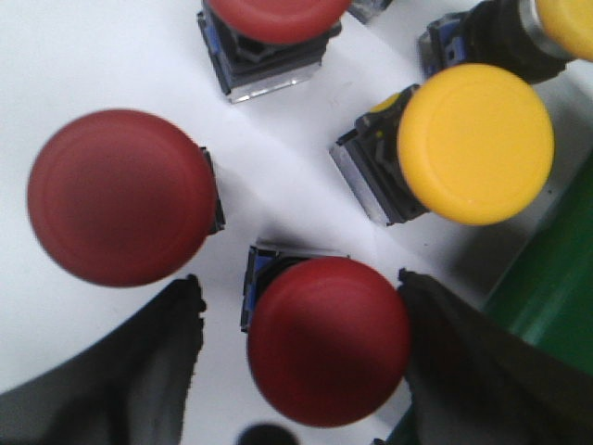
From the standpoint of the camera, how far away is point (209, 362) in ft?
0.565

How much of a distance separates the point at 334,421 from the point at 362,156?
0.258 feet

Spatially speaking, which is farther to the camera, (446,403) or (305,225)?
(305,225)

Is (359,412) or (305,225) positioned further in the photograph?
(305,225)

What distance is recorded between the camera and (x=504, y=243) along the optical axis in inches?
7.46

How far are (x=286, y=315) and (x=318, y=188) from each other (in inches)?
3.30

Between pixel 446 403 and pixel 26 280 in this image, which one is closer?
pixel 446 403

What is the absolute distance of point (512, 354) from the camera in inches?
3.11

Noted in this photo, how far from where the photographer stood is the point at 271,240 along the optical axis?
176mm

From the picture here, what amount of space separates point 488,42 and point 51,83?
0.150 metres

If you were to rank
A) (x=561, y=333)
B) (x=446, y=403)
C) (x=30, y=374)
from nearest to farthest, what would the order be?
(x=446, y=403) < (x=561, y=333) < (x=30, y=374)

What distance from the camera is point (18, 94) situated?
6.40 inches

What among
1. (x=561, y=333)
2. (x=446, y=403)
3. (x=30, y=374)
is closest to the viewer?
(x=446, y=403)

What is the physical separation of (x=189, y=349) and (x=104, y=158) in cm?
5.0

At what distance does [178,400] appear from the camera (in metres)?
0.103

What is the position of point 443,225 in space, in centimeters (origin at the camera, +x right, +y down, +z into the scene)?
(6.0, 1.0, 18.6)

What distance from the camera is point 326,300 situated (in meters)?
0.101

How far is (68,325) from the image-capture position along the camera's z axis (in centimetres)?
16.5

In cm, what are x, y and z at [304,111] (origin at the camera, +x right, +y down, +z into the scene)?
(0.3, -3.5, 17.8)

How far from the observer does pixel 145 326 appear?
0.092 metres

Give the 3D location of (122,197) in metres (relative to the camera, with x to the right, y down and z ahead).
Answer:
(-0.036, -0.001, 0.095)

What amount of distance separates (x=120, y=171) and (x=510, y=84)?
0.091 meters

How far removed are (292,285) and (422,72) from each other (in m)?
0.121
